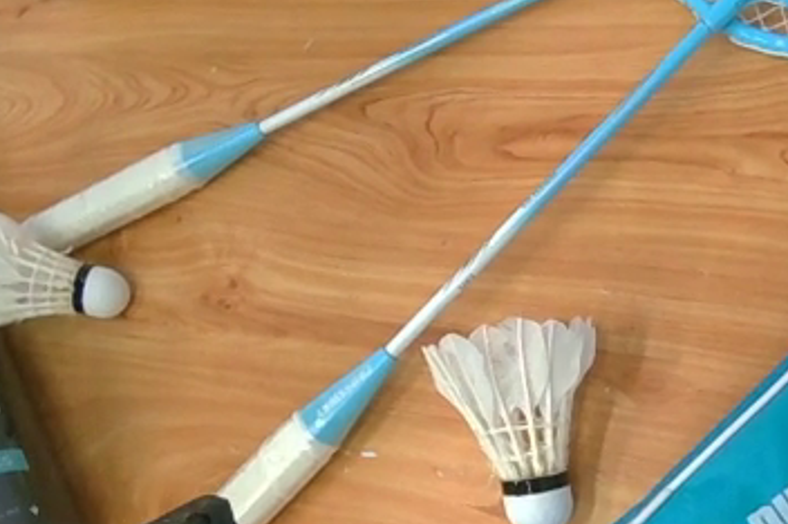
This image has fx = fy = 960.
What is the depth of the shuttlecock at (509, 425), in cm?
37.6
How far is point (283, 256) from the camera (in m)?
0.47
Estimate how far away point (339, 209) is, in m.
0.46
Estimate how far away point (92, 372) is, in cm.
51.9
